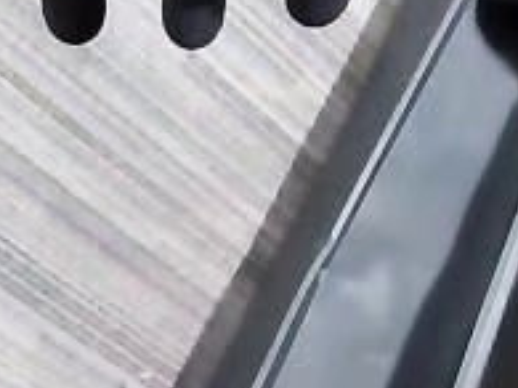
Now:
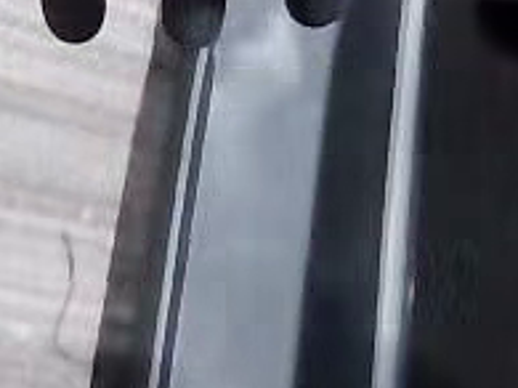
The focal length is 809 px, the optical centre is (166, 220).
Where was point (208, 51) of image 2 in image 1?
[317, 275]
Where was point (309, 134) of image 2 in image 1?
[379, 378]
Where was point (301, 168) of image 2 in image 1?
out of view
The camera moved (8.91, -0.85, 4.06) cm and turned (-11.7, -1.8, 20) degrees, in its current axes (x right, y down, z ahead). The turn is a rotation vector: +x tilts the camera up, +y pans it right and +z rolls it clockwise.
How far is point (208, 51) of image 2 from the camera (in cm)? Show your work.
In image 1: (317, 275)
Lens distortion: small
With the camera's turn undone = (317, 275) rotated by (11.7, 1.8, -20) degrees = (326, 51)
Disparity in x = 326 − 208 = 118 px
Pixels from centre = 326 − 166 = 160 px
Depth = (focal length × move right − pixels from centre × move ahead) ÷ disparity = (809 × 8.91 − 160 × 4.06) ÷ 118 = (7208.19 − 649.6) ÷ 118 = 6558.59 ÷ 118 = 55.6 cm
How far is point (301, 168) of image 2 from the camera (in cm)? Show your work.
In image 1: out of view, so can't triangulate
Estimated depth ≈ 58.1 cm
